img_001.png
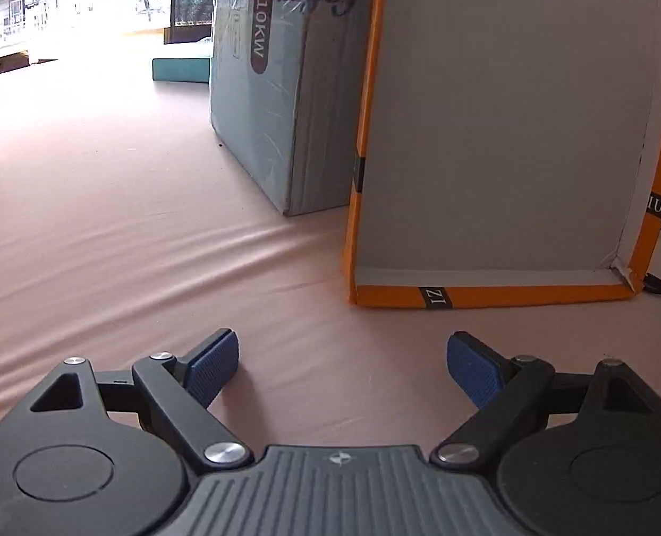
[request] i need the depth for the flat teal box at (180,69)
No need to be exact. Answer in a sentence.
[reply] The flat teal box at (180,69) lies at roughly 418 millimetres from the camera.
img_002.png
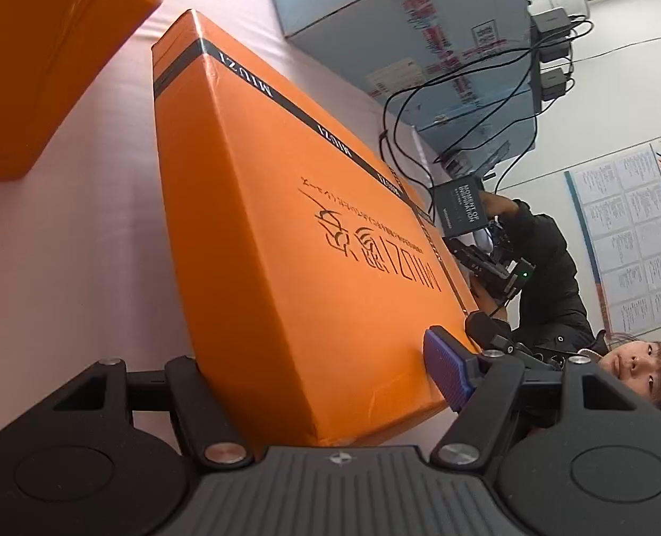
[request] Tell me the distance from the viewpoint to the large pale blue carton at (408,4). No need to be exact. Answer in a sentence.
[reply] Judging by eye, the large pale blue carton at (408,4) is 349 millimetres from the camera.
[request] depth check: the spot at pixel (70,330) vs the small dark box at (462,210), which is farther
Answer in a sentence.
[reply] Given the spot at pixel (70,330) and the small dark box at (462,210), the farther one from the lens is the small dark box at (462,210).
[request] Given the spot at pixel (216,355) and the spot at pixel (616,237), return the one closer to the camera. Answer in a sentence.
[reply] Of the spot at pixel (216,355) and the spot at pixel (616,237), the lower depth value goes to the spot at pixel (216,355).
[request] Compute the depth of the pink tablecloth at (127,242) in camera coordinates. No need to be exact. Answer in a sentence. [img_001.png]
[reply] From where the picture was taken, the pink tablecloth at (127,242) is about 190 millimetres away.
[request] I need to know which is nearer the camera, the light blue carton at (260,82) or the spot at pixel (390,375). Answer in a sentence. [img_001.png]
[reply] When the light blue carton at (260,82) and the spot at pixel (390,375) are compared by distance to the camera, the closer is the spot at pixel (390,375).
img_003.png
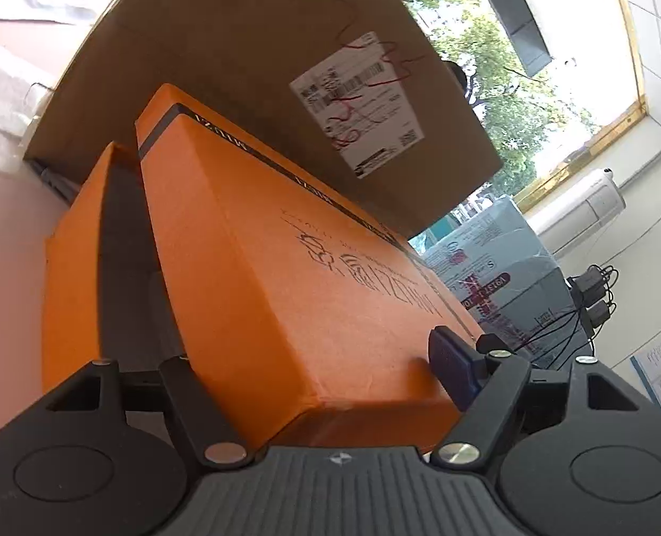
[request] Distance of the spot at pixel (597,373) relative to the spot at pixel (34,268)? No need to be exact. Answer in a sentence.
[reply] The spot at pixel (34,268) and the spot at pixel (597,373) sit about 305 millimetres from each other.
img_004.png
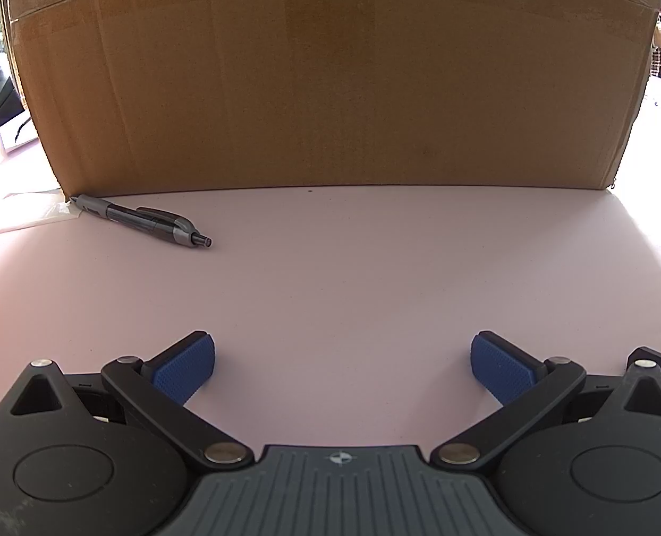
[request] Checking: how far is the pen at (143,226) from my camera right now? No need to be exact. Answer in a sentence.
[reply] Along the camera's viewing axis, the pen at (143,226) is 217 millimetres out.
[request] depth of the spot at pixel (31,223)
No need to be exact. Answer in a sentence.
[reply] From the viewpoint of this photo, the spot at pixel (31,223) is 252 millimetres away.
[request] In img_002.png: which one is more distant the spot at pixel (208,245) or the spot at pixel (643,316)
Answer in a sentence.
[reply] Given the spot at pixel (208,245) and the spot at pixel (643,316), the farther one from the lens is the spot at pixel (643,316).
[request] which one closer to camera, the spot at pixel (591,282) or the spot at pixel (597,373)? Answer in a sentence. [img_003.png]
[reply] Measured from the camera, the closer of the spot at pixel (591,282) and the spot at pixel (597,373) is the spot at pixel (597,373).
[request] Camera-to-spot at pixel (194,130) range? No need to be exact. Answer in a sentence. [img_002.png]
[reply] Relative to the camera, the spot at pixel (194,130) sits at a depth of 114 millimetres.
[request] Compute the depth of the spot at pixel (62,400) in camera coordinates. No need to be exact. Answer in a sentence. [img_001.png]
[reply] The image puts the spot at pixel (62,400) at a depth of 78 millimetres.
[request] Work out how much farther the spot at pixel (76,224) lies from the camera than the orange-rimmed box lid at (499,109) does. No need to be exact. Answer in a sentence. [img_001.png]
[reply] The front-to-back separation from the orange-rimmed box lid at (499,109) back to the spot at pixel (76,224) is 40 millimetres.
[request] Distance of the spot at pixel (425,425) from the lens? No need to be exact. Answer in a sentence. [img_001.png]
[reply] Measured from the camera, the spot at pixel (425,425) is 129 millimetres away.
